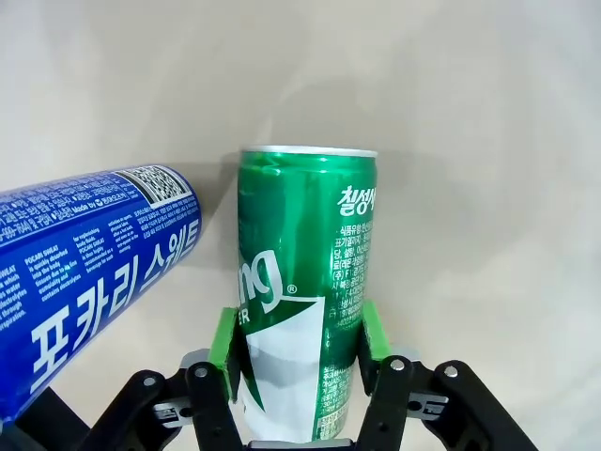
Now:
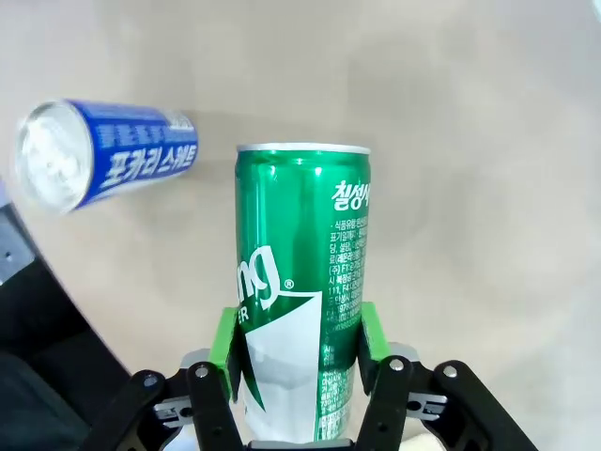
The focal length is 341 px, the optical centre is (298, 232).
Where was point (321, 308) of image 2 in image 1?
moved
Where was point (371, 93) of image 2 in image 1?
[458, 117]
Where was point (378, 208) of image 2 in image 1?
[473, 283]
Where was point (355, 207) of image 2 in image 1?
moved
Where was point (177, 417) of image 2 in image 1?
on the gripper
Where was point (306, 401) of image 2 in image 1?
moved
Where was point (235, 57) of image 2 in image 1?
[242, 74]
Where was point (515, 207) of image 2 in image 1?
out of view
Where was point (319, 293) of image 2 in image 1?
moved
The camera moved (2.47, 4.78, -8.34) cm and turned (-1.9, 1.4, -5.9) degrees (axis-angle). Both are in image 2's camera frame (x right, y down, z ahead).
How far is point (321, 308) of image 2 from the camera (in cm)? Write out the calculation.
Match in image 1: it moved, so can't triangulate
Depth by eye ~ 11.5 cm
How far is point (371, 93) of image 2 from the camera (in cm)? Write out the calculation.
Match in image 1: (458, 117)
Lens distortion: too large to triangulate
Depth by eye ~ 22.3 cm
